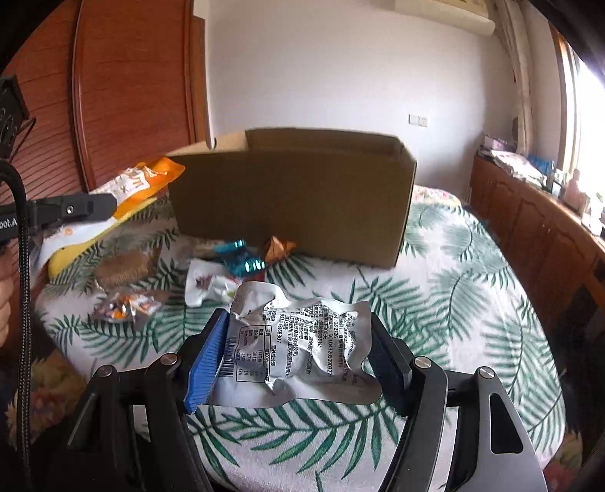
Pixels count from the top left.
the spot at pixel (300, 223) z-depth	0.254 metres.
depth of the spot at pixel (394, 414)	0.120 metres.
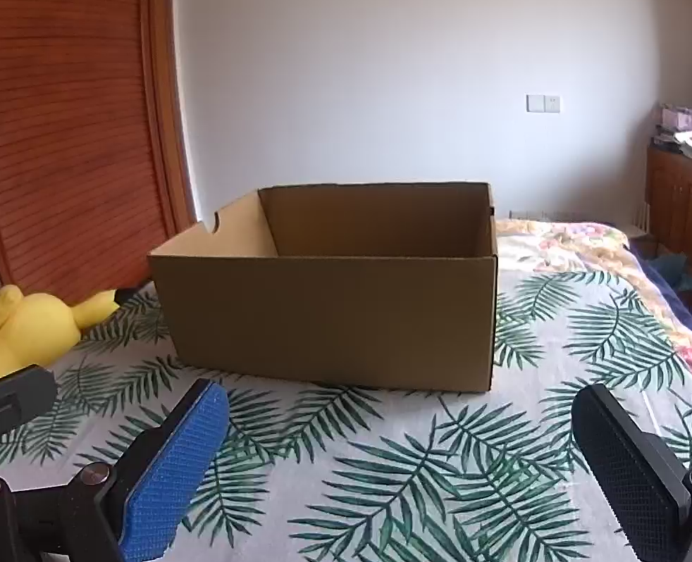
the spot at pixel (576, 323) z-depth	0.404 metres.
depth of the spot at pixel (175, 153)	2.186 metres.
